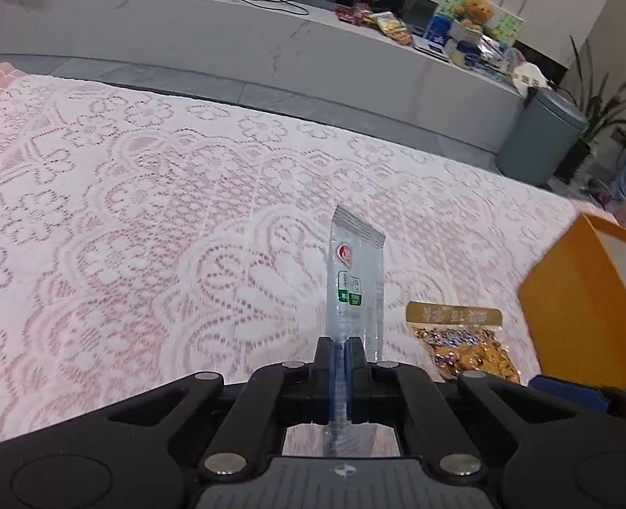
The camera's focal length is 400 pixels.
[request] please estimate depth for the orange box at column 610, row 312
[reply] 244mm
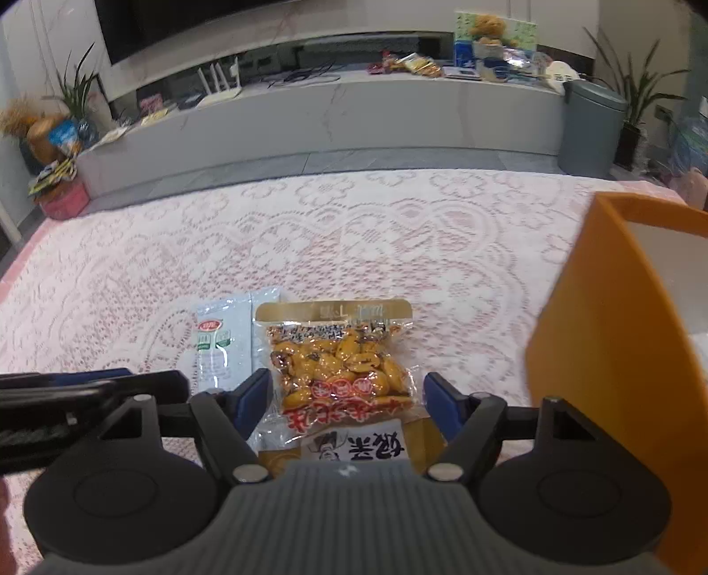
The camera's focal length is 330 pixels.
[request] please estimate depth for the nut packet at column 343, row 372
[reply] 132mm
